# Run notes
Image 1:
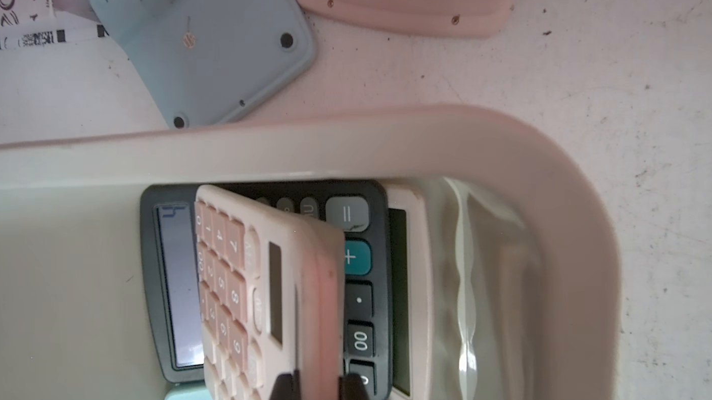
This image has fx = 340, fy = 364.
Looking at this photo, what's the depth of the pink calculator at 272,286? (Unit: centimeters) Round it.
about 10 centimetres
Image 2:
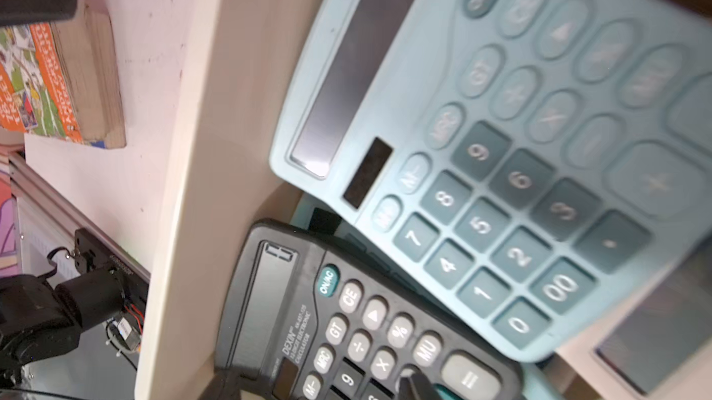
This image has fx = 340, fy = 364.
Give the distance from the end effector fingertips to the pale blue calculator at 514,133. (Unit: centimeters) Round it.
about 11 centimetres
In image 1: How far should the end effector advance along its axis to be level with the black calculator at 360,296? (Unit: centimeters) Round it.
about 8 centimetres
